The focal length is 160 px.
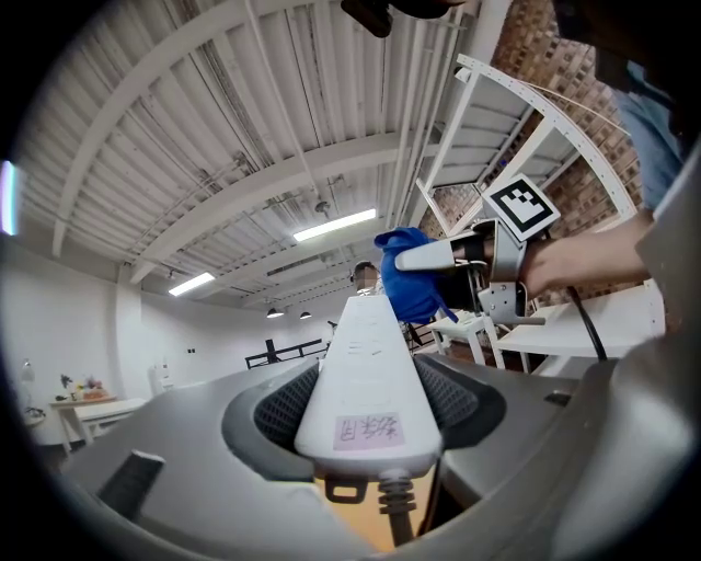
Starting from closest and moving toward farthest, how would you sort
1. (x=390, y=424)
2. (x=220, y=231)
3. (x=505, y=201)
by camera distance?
(x=390, y=424)
(x=505, y=201)
(x=220, y=231)

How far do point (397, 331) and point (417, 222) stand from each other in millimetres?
3116

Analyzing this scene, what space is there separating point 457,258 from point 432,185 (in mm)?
1295

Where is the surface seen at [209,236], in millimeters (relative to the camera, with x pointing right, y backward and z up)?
(-2309, -1996, 634)

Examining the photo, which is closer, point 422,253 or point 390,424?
point 390,424

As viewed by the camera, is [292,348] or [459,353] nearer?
[459,353]

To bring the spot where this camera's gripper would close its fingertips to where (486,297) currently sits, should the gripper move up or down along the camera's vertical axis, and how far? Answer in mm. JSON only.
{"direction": "up", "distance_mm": 33}

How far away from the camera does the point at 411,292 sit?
7.66 inches

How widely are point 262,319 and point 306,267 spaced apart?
2.506 metres

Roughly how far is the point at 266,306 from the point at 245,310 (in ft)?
2.078

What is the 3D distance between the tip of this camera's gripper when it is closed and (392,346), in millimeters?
16

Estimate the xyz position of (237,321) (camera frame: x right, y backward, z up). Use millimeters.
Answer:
(-3211, -3682, -1166)

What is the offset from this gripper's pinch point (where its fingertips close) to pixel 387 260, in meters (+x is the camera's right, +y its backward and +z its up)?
(0.029, -0.111, 0.076)

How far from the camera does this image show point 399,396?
73 mm

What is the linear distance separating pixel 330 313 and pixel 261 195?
3.481 metres

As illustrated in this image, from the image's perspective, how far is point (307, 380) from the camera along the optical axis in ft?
0.280

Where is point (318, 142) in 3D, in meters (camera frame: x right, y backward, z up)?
(-0.453, -1.484, 1.464)

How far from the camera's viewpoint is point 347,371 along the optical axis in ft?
0.312

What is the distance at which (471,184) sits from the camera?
1223 mm

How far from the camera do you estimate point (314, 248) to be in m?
3.064

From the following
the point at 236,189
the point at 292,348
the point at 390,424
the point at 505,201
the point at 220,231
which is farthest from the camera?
the point at 292,348

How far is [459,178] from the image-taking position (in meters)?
1.115

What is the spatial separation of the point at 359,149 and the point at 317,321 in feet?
13.281

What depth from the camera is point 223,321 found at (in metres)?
3.294

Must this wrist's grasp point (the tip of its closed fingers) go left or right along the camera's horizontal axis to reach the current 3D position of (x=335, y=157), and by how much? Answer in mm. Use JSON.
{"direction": "left", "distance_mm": 256}

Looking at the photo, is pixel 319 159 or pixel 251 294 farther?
pixel 251 294

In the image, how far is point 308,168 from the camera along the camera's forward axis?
1.431m
